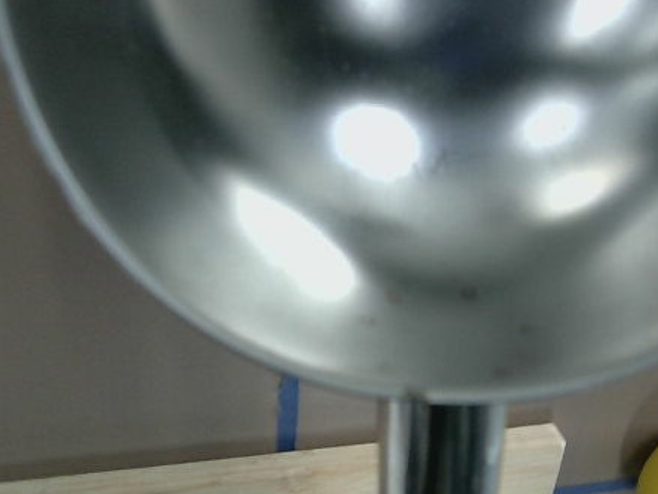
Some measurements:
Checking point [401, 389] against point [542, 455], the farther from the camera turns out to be point [542, 455].
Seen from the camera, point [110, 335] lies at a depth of 0.31 m.
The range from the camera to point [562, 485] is 0.41 m.
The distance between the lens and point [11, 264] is 0.28 m.
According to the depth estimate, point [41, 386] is 0.31 m from the camera.
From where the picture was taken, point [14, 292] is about 0.29 m away.
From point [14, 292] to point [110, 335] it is 0.04 m.
